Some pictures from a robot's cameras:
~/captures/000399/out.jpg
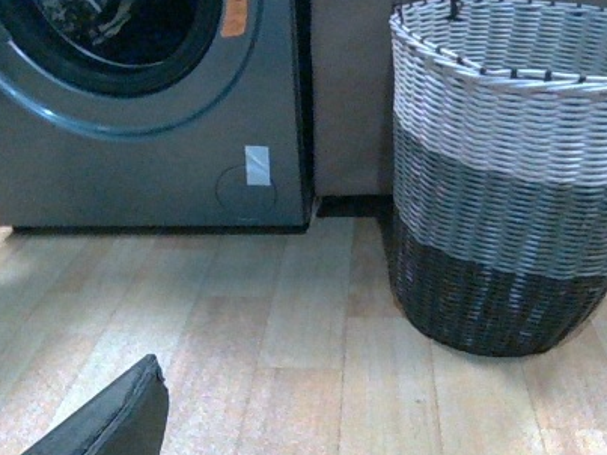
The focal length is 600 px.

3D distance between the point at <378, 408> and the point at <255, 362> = 0.196 m
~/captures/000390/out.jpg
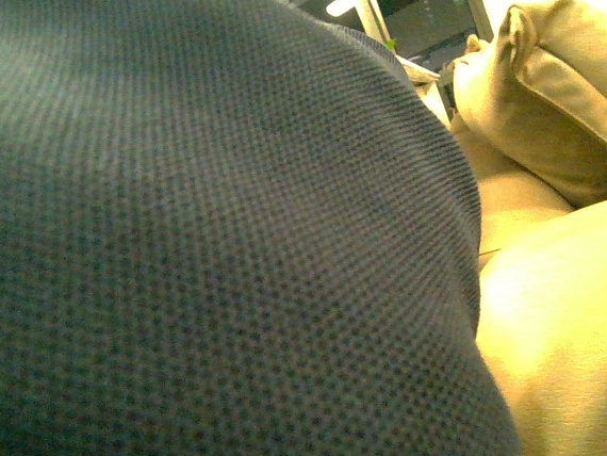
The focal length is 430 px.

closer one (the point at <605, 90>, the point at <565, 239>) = the point at <565, 239>
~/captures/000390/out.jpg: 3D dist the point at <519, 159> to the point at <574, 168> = 0.084 m
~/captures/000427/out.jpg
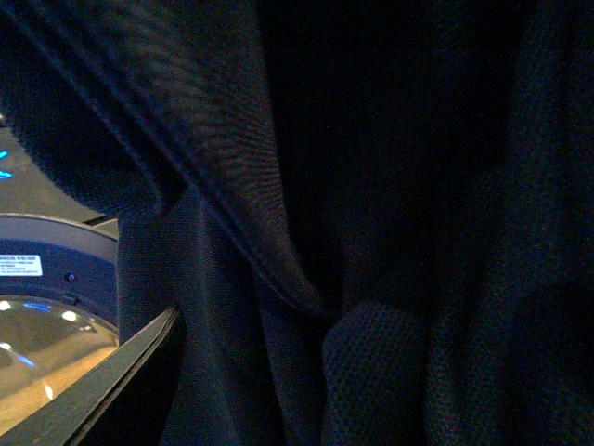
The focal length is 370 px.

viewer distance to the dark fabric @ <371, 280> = 0.078 m
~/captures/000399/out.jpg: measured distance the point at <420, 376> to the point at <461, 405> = 0.072 m
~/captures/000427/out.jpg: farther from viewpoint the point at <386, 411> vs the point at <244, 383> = the point at <244, 383>
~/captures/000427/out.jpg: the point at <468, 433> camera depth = 0.066 m
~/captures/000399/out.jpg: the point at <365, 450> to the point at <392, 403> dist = 0.089 m
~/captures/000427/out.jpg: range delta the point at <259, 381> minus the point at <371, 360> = 0.035 m
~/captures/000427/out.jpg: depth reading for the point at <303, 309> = 0.083 m
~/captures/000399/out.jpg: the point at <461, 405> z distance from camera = 0.784 m
